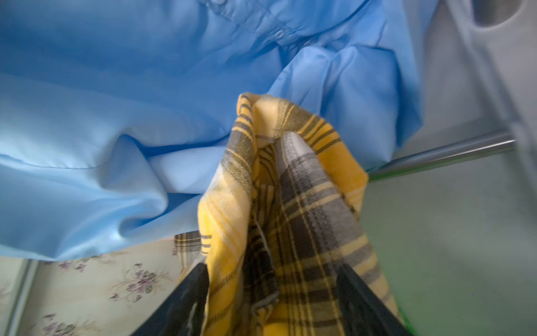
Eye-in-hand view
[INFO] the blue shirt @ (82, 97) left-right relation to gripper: Left
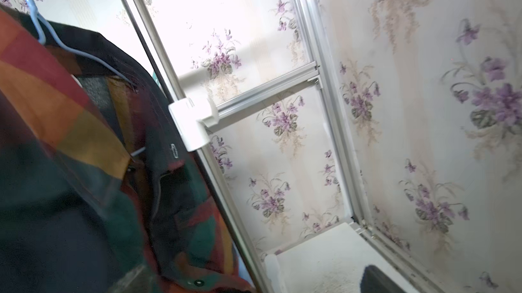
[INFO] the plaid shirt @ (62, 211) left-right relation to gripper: Left
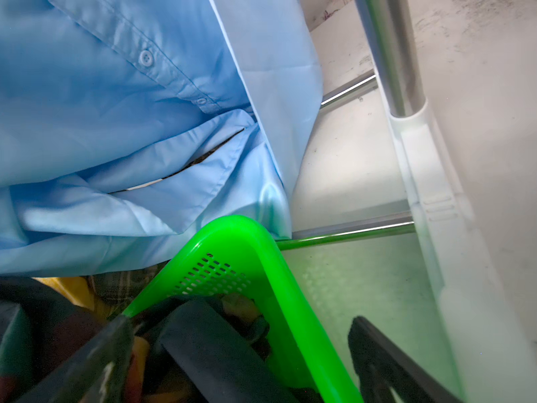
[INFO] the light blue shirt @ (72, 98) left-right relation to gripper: Left
